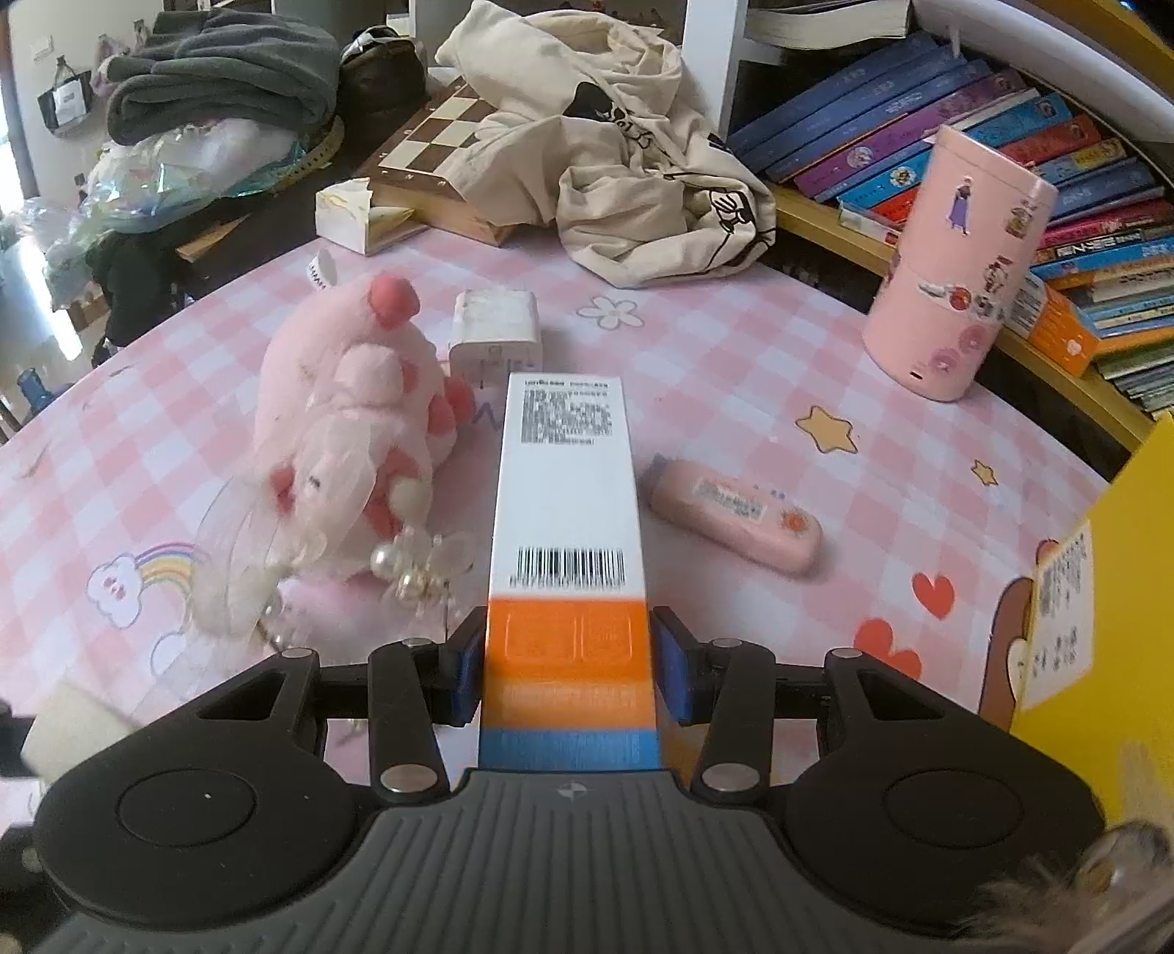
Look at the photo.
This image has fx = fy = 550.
- Using depth, how far is the tall pink tin near [954, 272] from the pink tube near [734, 518] (mm)? Digits only.
= 205
- What's the pink tube near [734, 518]'s width (mm)? Digits only.
= 27
- From this photo, how wide is the white plug adapter near [496, 331] (mm)? Digits only.
= 42
- The pink plush near [345, 426] and the white plug adapter near [496, 331]: which of them is farther from the lens?
= white plug adapter
